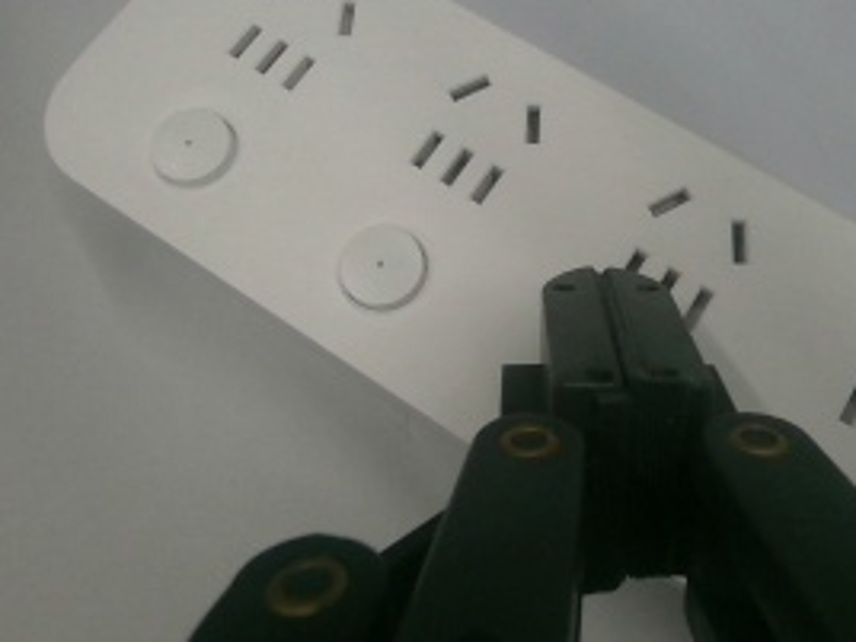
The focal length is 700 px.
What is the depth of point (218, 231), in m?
0.12
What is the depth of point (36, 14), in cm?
17.0
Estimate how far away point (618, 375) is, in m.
0.07
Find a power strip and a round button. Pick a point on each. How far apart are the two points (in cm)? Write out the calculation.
Power strip: at (381, 164), depth ≈ 12.4 cm
Round button: at (384, 266), depth ≈ 11.7 cm
Difference in the image plane ≈ 1.9 cm
Depth difference = 12.4 - 11.7 = 0.7 cm
Total distance = sqrt(difference in the image plane^2 + depth difference^2) = sqrt(1.9^2 + 0.7^2) = 2.0 cm
